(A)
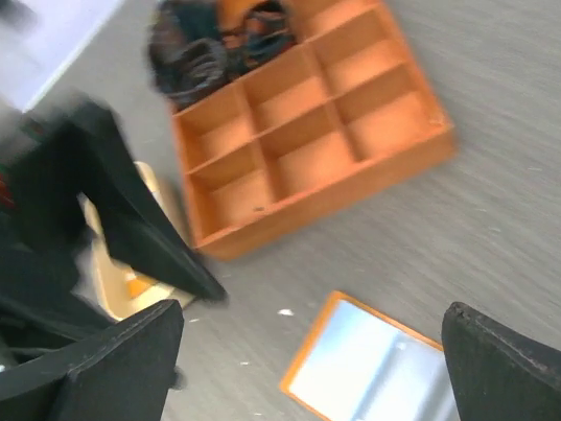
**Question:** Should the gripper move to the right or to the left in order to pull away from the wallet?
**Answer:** left

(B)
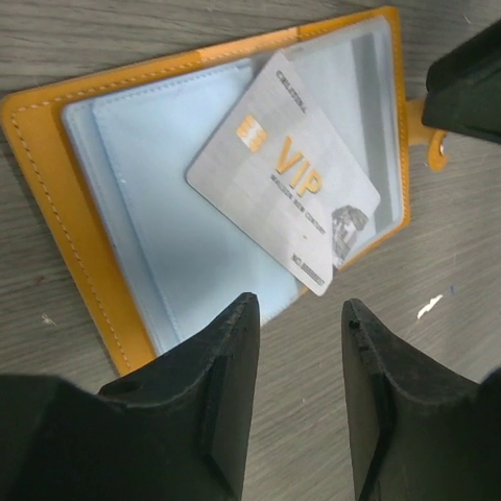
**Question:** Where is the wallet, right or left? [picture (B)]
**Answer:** left

